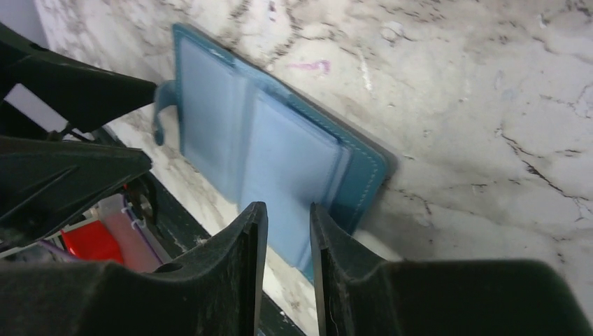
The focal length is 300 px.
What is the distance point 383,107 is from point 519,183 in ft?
0.170

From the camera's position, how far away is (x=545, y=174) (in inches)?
3.51

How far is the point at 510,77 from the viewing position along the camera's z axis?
0.087 metres

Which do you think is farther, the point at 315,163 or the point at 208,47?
the point at 208,47

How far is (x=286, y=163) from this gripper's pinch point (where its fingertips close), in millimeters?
24

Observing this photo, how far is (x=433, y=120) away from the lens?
0.106 m

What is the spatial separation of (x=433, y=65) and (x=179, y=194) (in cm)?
27.5

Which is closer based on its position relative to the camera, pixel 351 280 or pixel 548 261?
pixel 351 280

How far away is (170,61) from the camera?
22.4cm

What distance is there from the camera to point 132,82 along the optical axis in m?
0.220

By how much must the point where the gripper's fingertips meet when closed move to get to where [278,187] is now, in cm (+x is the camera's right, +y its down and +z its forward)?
(-0.6, -0.9, 2.1)

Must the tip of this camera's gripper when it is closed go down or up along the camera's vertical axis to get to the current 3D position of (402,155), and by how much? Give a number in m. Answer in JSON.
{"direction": "up", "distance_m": 0.024}

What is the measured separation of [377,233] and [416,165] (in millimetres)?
41

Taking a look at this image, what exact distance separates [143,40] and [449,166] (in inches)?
9.66

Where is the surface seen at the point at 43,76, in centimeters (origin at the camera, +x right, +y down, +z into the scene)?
(-17.2, -6.3, 20.2)

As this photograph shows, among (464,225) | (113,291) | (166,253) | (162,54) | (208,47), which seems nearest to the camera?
(113,291)

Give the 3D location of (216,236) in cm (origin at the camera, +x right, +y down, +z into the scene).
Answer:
(-2.7, 2.2, 9.9)

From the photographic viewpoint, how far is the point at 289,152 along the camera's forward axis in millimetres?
153

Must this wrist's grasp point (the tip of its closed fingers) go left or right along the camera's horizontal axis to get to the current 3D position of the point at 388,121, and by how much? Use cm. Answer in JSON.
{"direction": "right", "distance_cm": 4.0}

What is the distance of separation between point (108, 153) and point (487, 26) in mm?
182

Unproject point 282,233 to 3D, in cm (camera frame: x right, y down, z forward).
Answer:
(-1.0, 3.8, 18.3)

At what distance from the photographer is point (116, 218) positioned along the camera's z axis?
59.7 cm

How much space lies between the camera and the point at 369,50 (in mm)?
113

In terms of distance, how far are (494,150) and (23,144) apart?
20.8cm

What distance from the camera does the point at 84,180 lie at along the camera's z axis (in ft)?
0.565

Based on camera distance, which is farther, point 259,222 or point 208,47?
point 208,47

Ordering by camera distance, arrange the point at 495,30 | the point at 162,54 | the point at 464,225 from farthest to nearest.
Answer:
the point at 162,54
the point at 464,225
the point at 495,30
